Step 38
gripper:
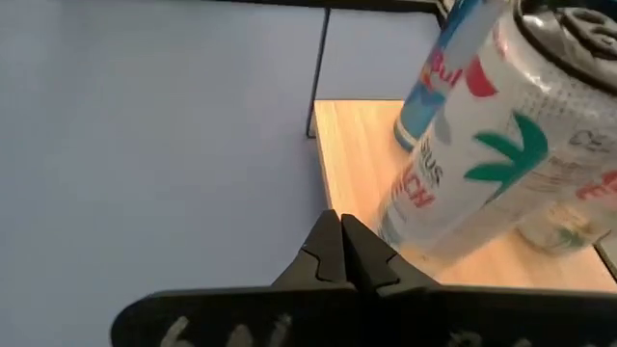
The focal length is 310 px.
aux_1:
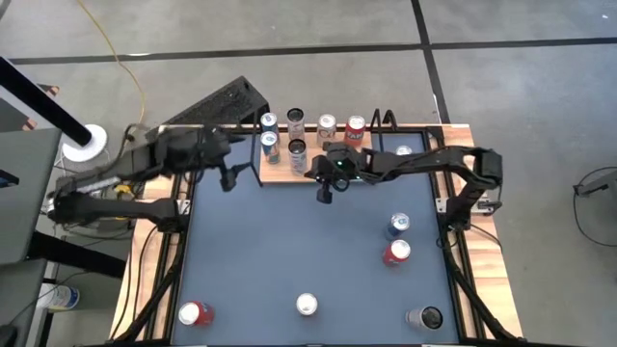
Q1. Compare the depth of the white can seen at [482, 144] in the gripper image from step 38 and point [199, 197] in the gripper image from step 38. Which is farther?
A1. Point [199, 197] in the gripper image from step 38.

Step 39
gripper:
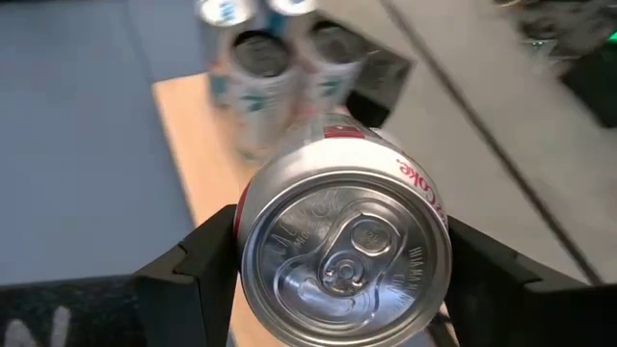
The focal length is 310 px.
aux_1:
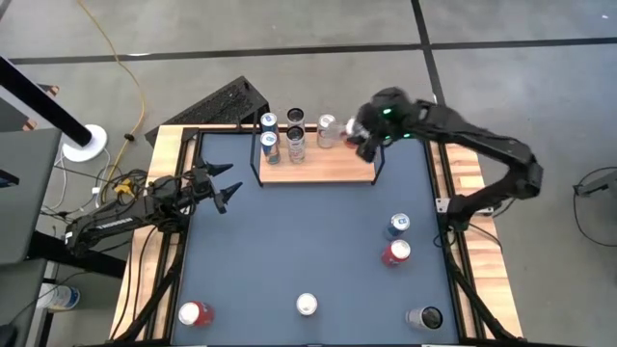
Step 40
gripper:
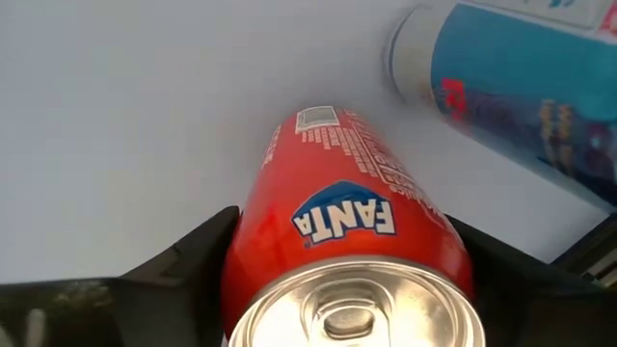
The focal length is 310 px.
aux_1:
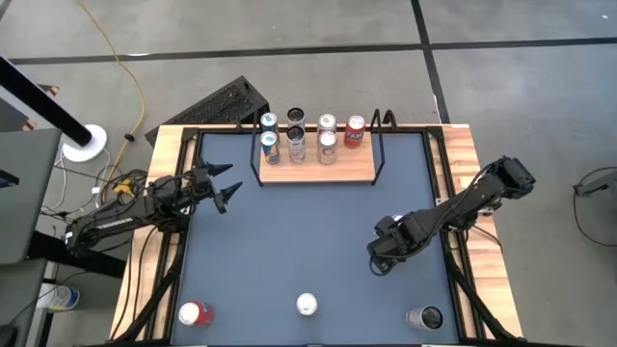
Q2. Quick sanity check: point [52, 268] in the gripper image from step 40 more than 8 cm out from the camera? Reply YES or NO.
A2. YES

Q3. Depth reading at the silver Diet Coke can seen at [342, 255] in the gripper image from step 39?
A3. 8.1 cm or so.

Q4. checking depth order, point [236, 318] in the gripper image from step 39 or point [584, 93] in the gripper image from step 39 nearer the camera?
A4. Looks like point [236, 318] in the gripper image from step 39.

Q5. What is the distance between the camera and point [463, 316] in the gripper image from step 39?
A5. Maybe 8.0 cm.

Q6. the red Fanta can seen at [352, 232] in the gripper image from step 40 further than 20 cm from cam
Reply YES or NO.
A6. NO

